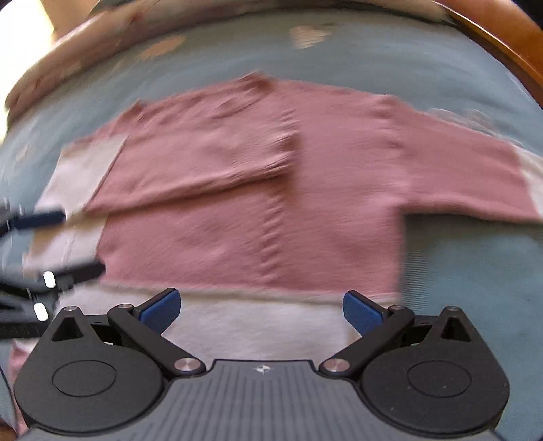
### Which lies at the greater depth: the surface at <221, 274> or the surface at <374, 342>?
The surface at <221, 274>

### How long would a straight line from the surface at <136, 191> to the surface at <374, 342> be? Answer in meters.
0.24 meters

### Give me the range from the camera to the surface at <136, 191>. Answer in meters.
0.23 meters

